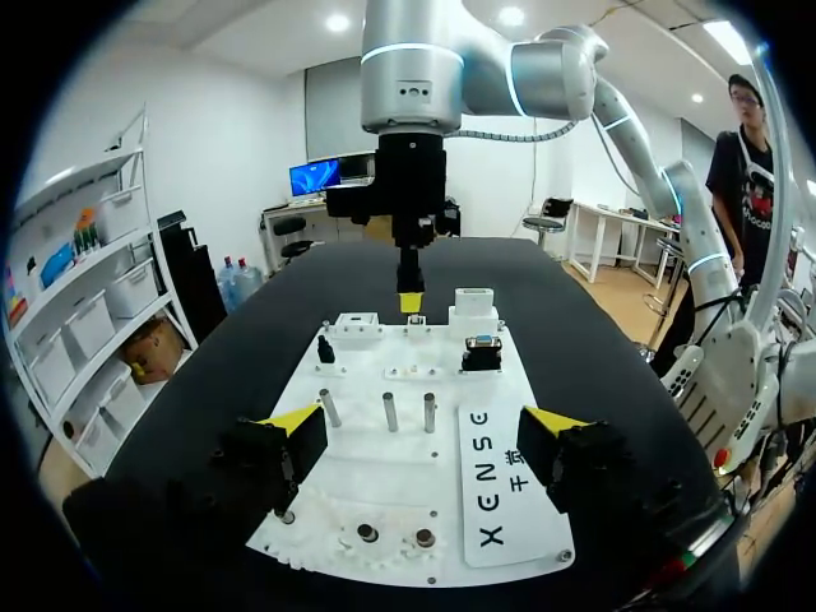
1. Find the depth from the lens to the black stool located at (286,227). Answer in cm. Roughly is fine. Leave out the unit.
187
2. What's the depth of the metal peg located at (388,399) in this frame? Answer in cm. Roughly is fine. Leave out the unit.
19
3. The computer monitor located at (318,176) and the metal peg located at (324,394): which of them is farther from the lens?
computer monitor
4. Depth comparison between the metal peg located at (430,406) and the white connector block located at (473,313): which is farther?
white connector block
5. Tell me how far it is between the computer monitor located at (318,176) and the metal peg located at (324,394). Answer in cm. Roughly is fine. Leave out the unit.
302
